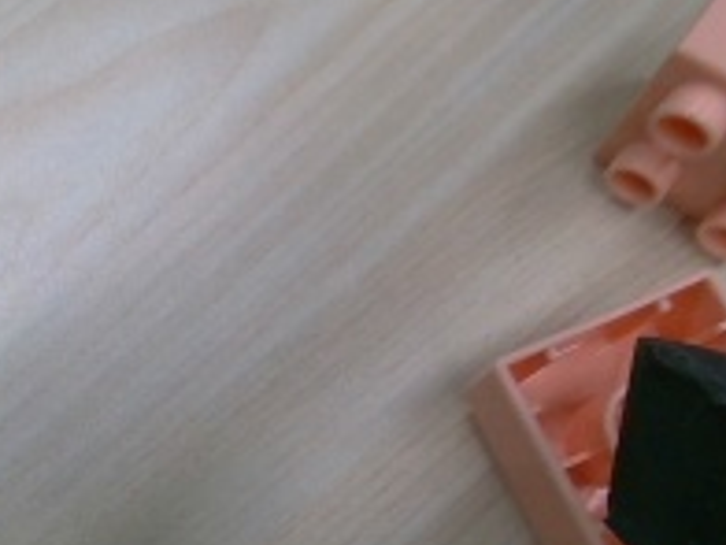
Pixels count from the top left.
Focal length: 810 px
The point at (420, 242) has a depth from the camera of 14.0 cm.
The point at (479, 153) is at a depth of 14.7 cm.
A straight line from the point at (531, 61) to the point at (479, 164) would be 2.3 cm long.
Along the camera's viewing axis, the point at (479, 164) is 14.6 cm out.
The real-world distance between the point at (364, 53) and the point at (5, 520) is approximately 10.3 cm.
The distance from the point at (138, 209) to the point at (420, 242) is 4.9 cm.
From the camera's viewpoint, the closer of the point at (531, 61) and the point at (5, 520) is the point at (5, 520).
